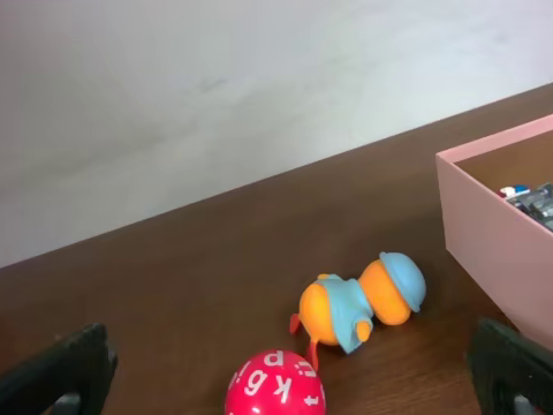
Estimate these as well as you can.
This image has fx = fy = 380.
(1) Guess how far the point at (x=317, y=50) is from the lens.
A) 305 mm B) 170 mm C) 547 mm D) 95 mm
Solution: C)
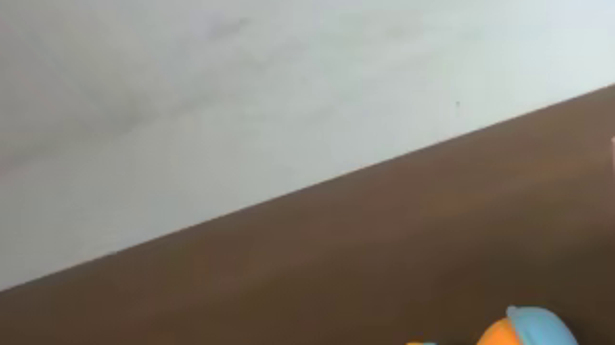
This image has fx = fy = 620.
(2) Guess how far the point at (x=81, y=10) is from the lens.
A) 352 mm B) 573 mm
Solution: B)
